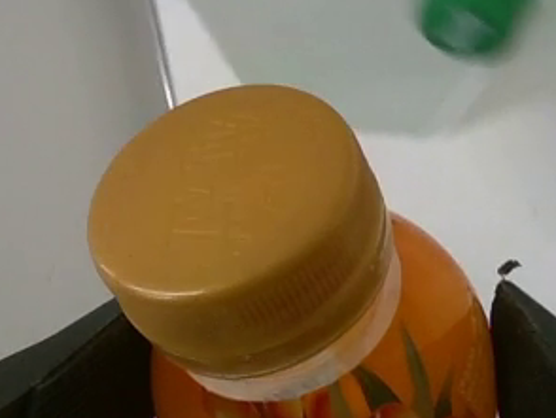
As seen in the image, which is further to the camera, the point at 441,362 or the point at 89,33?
the point at 89,33

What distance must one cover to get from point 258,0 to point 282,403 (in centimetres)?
26.1

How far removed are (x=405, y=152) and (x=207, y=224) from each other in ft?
1.799

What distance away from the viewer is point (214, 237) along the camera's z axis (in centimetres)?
9.3

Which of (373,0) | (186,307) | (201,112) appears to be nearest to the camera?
(186,307)

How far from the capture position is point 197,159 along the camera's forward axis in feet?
0.342

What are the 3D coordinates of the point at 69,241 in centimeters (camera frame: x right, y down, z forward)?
(-23.9, 3.7, 88.8)

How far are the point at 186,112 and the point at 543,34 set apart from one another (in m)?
0.139

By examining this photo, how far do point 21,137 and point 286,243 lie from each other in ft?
2.740

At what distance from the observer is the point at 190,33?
84.6cm

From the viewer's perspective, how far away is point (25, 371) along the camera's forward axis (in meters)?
0.101

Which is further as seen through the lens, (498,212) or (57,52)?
(57,52)

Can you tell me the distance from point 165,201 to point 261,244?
1.7 centimetres

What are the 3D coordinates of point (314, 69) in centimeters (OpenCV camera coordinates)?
(1.7, -6.2, 32.8)

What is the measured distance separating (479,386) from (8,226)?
2.613 feet

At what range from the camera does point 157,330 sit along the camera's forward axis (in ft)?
0.313

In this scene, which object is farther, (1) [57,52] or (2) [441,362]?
(1) [57,52]

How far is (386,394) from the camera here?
0.369ft

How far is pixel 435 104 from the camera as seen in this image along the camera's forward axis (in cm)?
29.0

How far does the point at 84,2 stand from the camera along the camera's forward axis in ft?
3.075

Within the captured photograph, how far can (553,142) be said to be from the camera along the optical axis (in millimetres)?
515

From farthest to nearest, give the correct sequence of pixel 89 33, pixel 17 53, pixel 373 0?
pixel 89 33
pixel 17 53
pixel 373 0

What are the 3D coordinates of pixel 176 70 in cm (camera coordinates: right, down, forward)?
(-11.5, -16.0, 87.9)
